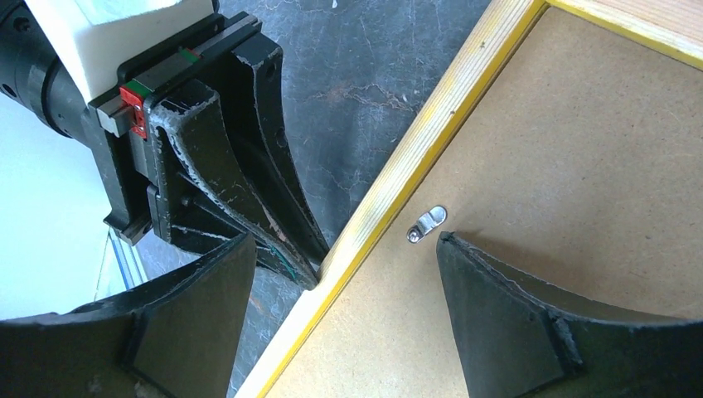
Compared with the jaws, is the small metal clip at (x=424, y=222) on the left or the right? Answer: Right
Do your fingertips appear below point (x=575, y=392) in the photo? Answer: No
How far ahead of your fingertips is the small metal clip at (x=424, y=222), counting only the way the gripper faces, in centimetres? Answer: 1.2 cm
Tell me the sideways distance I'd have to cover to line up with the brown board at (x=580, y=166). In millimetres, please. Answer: Right by 80 mm
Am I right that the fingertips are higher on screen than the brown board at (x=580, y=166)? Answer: No
